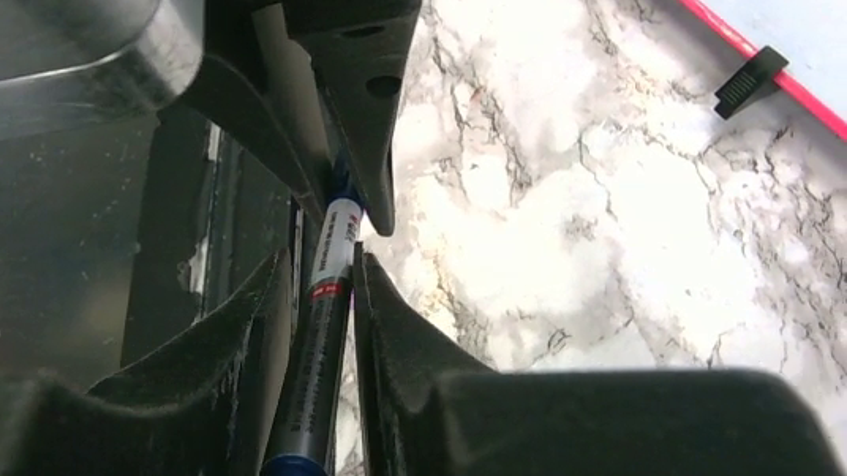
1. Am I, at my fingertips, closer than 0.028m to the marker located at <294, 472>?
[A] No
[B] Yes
A
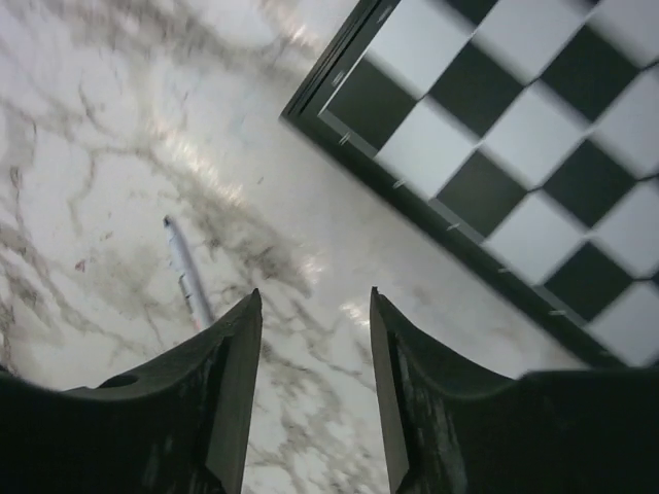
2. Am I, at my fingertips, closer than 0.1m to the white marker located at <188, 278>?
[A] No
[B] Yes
A
